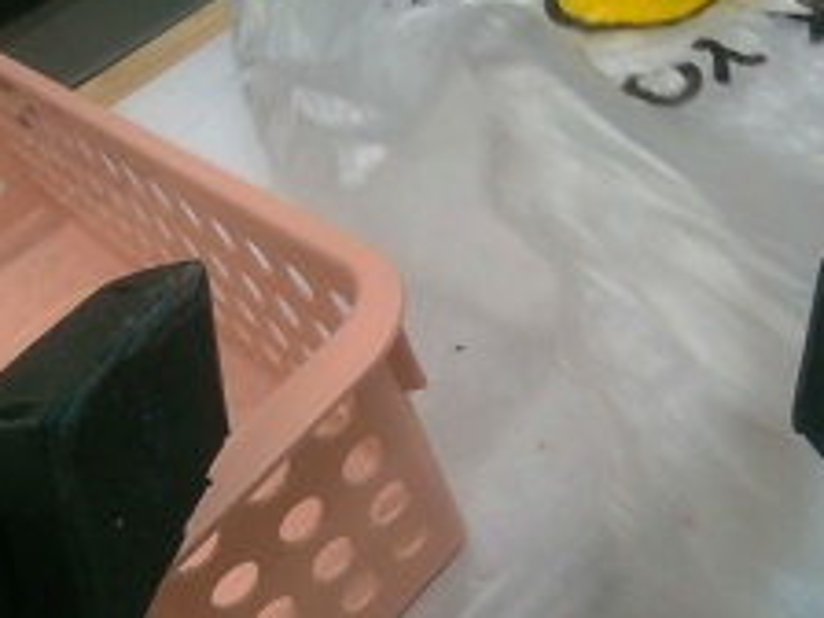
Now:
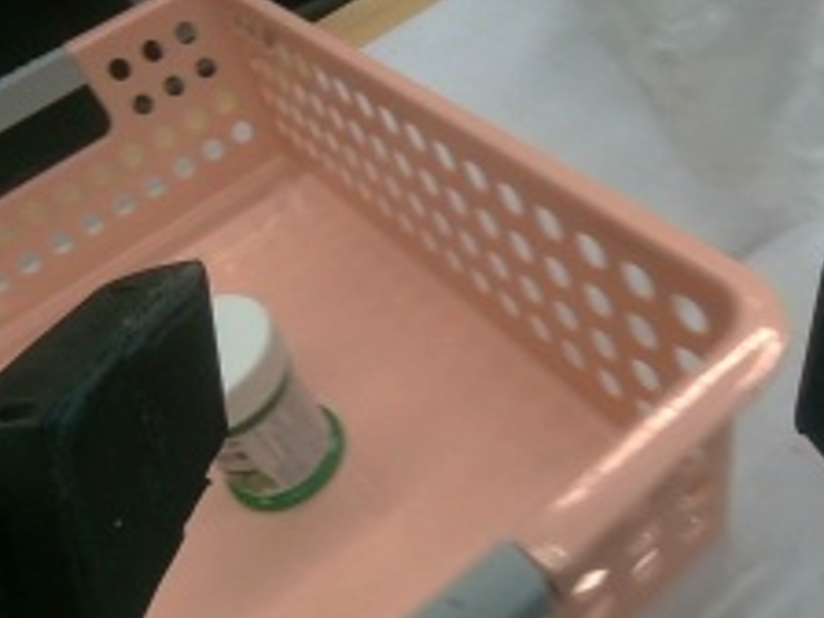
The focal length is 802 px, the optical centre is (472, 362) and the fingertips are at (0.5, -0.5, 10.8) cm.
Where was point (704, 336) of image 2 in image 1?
[347, 315]
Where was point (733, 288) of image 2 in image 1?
[355, 268]
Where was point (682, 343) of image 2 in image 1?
[321, 320]
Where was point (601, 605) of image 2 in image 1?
out of view
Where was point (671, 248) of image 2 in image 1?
[318, 245]
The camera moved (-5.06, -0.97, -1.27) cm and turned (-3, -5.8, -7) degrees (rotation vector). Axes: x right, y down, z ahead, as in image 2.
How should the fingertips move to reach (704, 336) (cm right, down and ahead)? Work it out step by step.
In image 1: (347, 315)
Lens distortion: small
With the camera's turn undone = (347, 315) rotated by (3, 5.8, 7) degrees = (438, 264)
Shift in x = 438 - 704 = -266 px
Pixels from centre = 438 - 472 = -34 px
Depth = (focal length * move right - pixels from centre * move ahead) / shift = (802 * (-5.06) - (-34) * (-1.27)) / (-266) = (-4058.12 - 43.18) / (-266) = -4101.3 / (-266) = 15.4 cm
Right of the camera = (x - centre x) * depth / focal length = (704 - 472) * 15.4 / 802 = 4.5 cm
Down from the camera = (y - centre y) * depth / focal length = (336 - 362) * 15.4 / 802 = -0.5 cm
Offset = (right, down, depth) - fingertips = (4.5, -0.5, 15.4) - (0.5, -0.5, 10.8) = (4.0, 0.0, 4.6) cm
Between the fingers? no
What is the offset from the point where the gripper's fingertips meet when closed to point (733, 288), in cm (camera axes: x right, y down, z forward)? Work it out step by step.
In image 1: (355, 268)
Lens distortion: small
With the camera's turn undone = (355, 268) rotated by (3, 5.8, 7) degrees = (451, 218)
Shift in x = 451 - 733 = -282 px
Pixels from centre = 451 - 472 = -21 px
Depth = (focal length * move right - pixels from centre * move ahead) / shift = (802 * (-5.06) - (-21) * (-1.27)) / (-282) = (-4058.12 - 26.67) / (-282) = -4084.79 / (-282) = 14.5 cm
Right of the camera = (x - centre x) * depth / focal length = (733 - 472) * 14.5 / 802 = 4.7 cm
Down from the camera = (y - centre y) * depth / focal length = (288 - 362) * 14.5 / 802 = -1.3 cm
Offset = (right, down, depth) - fingertips = (4.7, -1.3, 14.5) - (0.5, -0.5, 10.8) = (4.2, -0.8, 3.7) cm
Between the fingers? no
